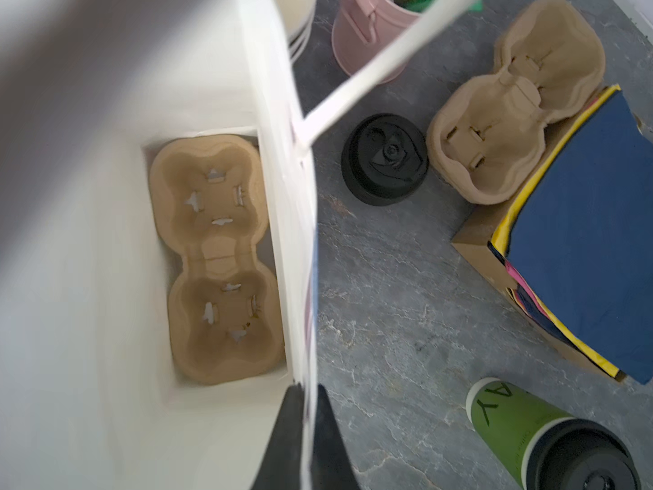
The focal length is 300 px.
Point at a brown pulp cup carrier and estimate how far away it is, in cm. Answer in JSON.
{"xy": [486, 130], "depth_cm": 33.2}
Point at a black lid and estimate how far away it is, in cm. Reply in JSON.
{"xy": [384, 156], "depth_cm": 30.5}
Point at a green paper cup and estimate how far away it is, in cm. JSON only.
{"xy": [564, 457], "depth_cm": 24.2}
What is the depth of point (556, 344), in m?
0.355
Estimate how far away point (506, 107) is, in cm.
30.4
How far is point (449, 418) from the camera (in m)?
0.356
